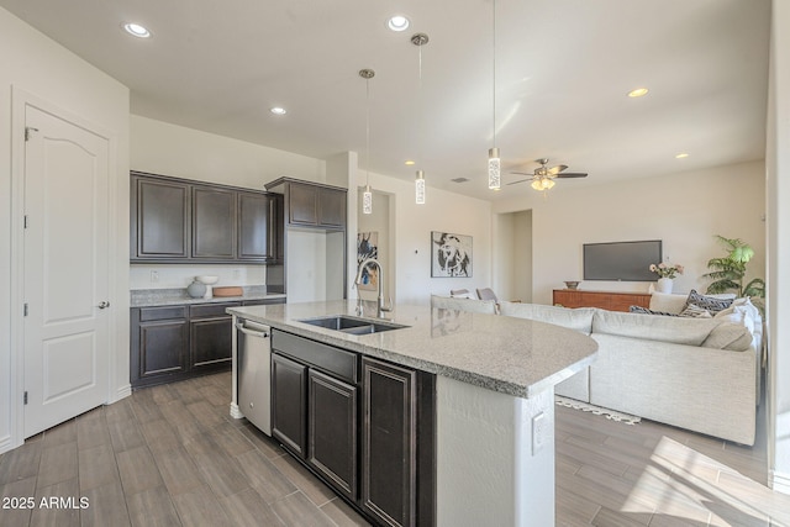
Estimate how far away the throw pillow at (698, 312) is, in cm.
386.3
